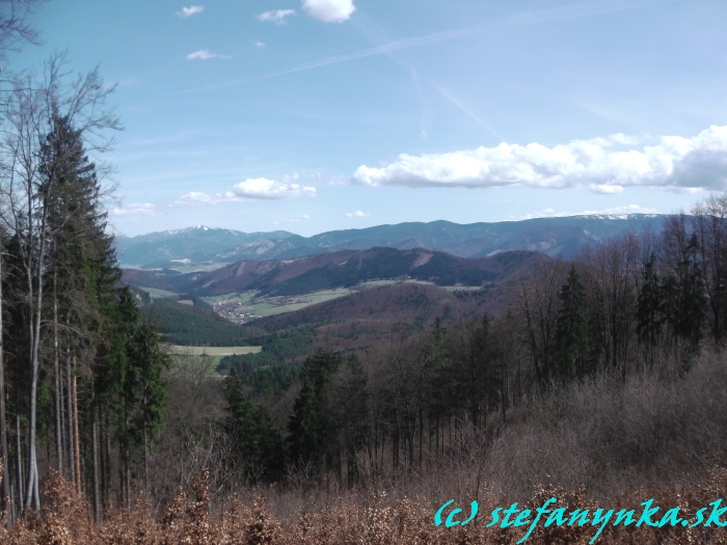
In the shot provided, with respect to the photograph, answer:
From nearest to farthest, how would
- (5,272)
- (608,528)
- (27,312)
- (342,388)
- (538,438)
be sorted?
(608,528) < (5,272) < (27,312) < (538,438) < (342,388)

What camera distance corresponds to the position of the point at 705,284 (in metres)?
29.0

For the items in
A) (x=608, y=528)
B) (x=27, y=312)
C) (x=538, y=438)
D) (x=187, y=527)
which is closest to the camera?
(x=187, y=527)

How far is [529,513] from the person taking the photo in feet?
21.4

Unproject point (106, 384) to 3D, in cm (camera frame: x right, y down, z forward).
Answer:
(-1027, 448, 1936)

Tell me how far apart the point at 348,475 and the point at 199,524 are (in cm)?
2836

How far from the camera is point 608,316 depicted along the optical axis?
1324 inches

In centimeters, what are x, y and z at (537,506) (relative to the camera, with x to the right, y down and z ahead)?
(223, 299, 621)

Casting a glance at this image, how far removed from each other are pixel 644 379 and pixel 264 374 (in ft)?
169

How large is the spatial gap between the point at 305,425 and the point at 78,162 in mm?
23054

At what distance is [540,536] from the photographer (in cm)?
588

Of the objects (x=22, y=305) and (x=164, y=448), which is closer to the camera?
(x=22, y=305)

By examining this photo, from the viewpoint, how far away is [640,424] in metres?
17.5

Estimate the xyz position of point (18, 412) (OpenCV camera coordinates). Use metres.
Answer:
(-11.77, 4.78, 16.52)

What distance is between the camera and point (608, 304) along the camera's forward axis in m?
33.7

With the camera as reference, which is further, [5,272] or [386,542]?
[5,272]

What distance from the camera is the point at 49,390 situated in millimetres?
17094

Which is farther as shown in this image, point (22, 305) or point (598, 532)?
point (22, 305)

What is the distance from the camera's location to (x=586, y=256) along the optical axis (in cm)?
4156

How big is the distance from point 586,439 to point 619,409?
3338 millimetres

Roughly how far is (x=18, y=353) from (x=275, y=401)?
114ft

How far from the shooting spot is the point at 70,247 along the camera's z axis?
45.9 feet

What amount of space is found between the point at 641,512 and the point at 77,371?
52.5 ft
